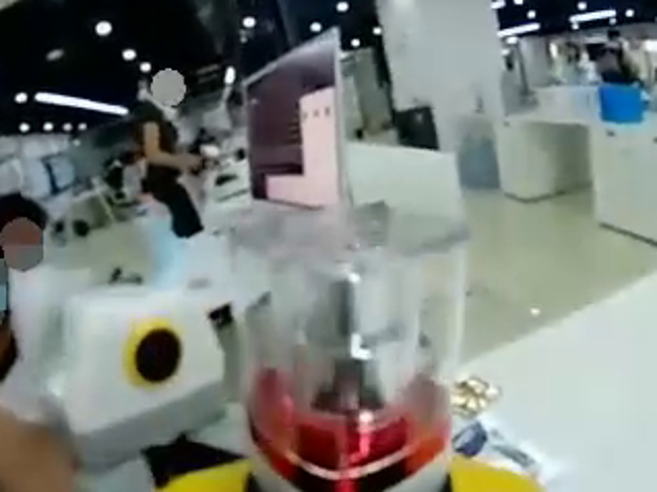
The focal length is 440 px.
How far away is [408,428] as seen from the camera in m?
0.073

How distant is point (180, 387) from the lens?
0.158 metres

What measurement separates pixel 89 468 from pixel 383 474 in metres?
0.129

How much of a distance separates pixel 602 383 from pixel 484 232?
2637 mm

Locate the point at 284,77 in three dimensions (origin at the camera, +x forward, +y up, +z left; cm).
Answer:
(58.4, 24.1, 6.5)

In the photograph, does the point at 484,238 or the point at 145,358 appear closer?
the point at 145,358

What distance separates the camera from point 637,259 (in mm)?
1998

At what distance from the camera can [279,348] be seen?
74 mm

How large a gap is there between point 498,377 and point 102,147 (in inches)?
221.47

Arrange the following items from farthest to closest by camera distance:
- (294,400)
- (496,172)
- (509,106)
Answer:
(496,172), (509,106), (294,400)

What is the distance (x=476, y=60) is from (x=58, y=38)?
14.322 ft

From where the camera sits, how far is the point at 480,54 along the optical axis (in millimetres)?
4061

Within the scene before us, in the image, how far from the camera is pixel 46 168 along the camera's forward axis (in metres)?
4.691

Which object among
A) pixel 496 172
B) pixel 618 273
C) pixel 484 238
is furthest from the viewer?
pixel 496 172

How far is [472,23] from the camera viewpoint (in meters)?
3.974

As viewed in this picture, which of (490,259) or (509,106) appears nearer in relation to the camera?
(490,259)

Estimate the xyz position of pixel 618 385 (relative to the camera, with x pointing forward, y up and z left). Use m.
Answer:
(0.391, -0.154, -0.329)

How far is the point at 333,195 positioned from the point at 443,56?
13.544ft

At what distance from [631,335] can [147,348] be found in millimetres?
573

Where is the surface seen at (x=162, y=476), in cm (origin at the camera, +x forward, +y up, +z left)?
(15.6, -9.7, 7.3)

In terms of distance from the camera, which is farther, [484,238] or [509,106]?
[509,106]

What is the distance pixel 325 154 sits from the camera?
520mm

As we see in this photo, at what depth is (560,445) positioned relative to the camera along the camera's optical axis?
34.6 centimetres
